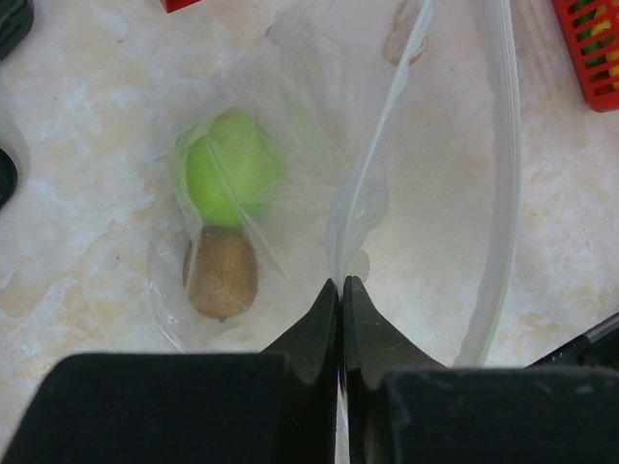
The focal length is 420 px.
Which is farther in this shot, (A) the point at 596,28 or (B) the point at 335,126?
(A) the point at 596,28

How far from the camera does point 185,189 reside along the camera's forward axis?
0.307 meters

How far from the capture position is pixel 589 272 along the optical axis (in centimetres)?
42.3

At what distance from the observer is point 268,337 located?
1.144ft

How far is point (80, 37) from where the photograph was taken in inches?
12.69

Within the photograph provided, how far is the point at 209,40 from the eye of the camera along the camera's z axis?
1.123 feet

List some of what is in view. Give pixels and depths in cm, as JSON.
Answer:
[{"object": "brown kiwi", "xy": [221, 273], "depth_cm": 31.0}, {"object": "green round fruit", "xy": [230, 166], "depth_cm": 29.2}]

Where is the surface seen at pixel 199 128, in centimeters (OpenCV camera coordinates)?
(-8.0, -7.7, 31.5)

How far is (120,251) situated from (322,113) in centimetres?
19.2

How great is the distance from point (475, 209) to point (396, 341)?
1.118 feet

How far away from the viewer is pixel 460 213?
390 mm

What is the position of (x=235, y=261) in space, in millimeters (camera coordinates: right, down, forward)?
(-54, 22, 314)

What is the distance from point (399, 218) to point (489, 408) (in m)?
0.353

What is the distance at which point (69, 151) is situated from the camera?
32.0 cm

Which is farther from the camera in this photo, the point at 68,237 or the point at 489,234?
the point at 489,234

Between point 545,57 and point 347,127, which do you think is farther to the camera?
point 545,57

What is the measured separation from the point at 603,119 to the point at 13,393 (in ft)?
1.948

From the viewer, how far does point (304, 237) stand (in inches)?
13.99
